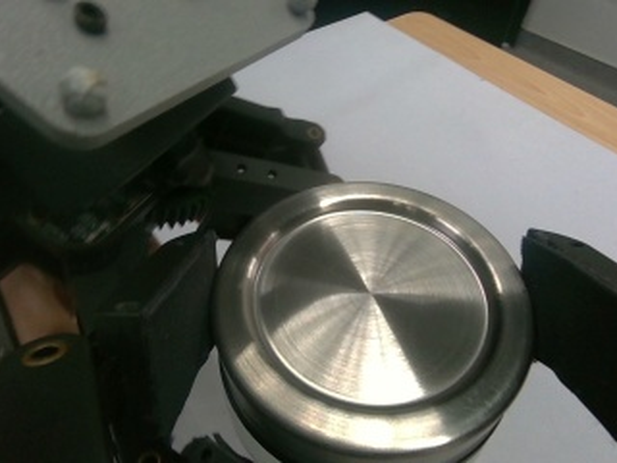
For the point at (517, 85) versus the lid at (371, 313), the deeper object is the point at (517, 85).
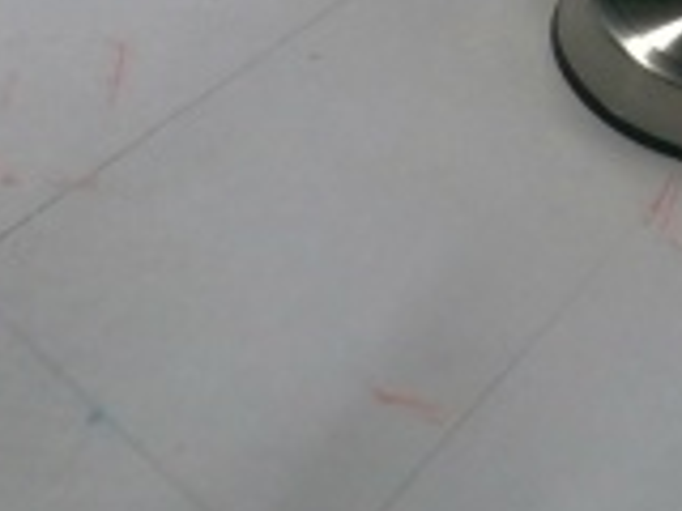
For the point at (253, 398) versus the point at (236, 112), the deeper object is the point at (236, 112).
